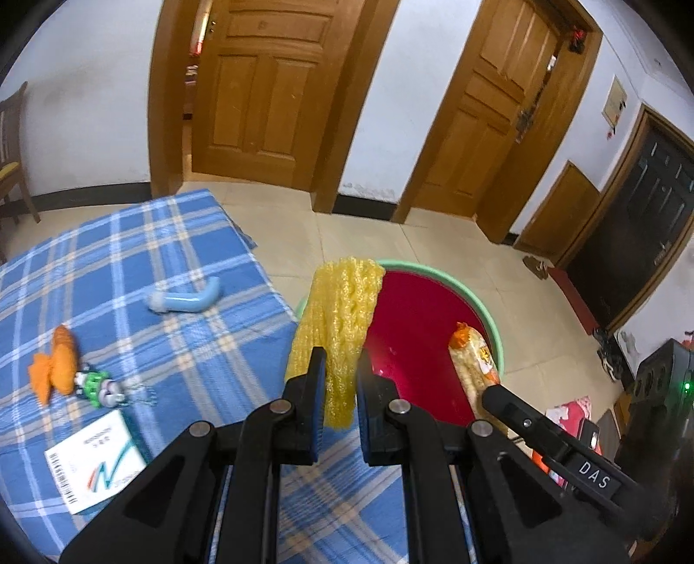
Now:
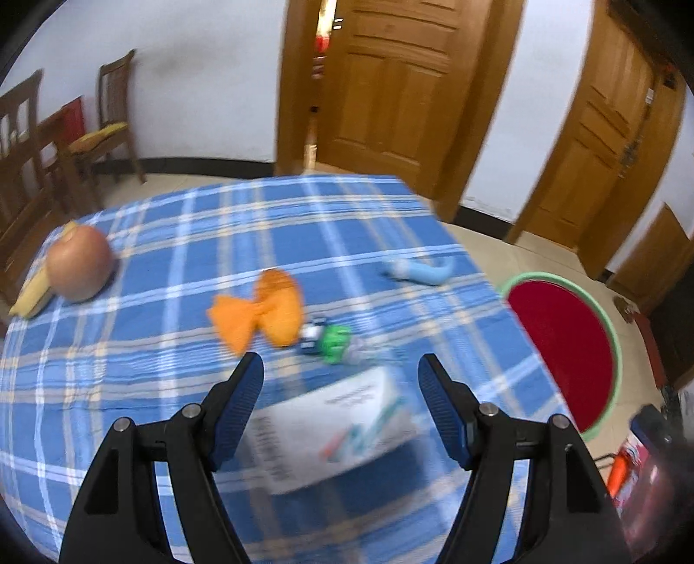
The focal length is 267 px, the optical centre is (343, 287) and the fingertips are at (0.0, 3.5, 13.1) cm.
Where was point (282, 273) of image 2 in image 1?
[64, 329]
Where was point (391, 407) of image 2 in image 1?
[126, 448]
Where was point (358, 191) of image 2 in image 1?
[159, 217]
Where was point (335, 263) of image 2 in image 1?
[113, 306]
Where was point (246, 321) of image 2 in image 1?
[45, 375]
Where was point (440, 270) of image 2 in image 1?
[200, 294]
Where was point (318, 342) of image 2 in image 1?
[83, 389]
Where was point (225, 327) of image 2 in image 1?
[35, 383]
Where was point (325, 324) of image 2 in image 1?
[88, 371]
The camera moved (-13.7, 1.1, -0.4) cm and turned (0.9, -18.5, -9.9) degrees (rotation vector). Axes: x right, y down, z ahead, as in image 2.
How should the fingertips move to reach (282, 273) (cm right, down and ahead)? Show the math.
Same point in image 1: (64, 329)
Lens distortion: too large to triangulate
Estimated depth ≈ 19.1 cm
Right of the camera = (x − centre x) × depth / focal length = (282 − 343) × 19.1 / 267 = -4.4 cm
Down from the camera = (y − centre y) × depth / focal length = (273 − 287) × 19.1 / 267 = -1.0 cm
From the fingertips = (right, down, depth) − fingertips = (-4.4, -1.0, 19.1) − (0.0, 3.5, 13.1) = (-4.4, -4.5, 6.0) cm
Would closing now pinch that exact spot? no
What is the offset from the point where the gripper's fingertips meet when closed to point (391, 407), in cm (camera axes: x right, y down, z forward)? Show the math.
Same point in image 1: (126, 448)
Lens distortion: too large to triangulate
Estimated depth ≈ 14.0 cm
Right of the camera ≈ 2.8 cm
Down from the camera ≈ 6.9 cm
From the fingertips = (right, down, depth) − fingertips = (2.8, 6.9, 14.0) − (0.0, 3.5, 13.1) = (2.8, 3.4, 0.9) cm
Would closing now pinch that exact spot? no
